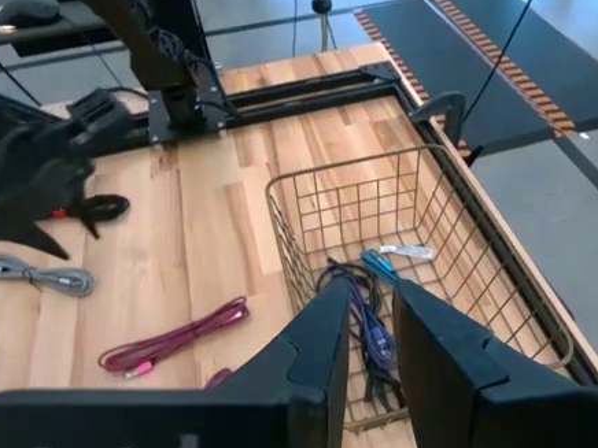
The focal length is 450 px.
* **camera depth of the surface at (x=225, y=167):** 0.71 m
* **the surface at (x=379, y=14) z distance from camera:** 2.67 m
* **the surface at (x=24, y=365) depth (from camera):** 0.53 m
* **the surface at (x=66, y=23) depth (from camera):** 0.95 m
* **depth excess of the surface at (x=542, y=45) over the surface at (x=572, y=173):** 0.62 m
